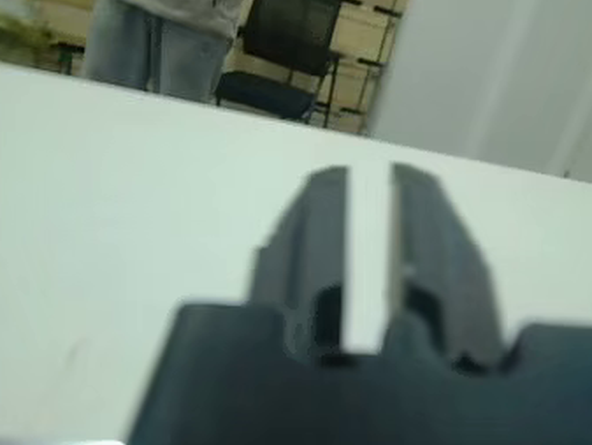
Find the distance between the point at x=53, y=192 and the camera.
That's 35.8 cm.

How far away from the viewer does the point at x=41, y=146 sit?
Roughly 41.7 cm from the viewpoint.

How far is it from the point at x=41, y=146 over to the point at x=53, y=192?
Just about 7.8 cm.

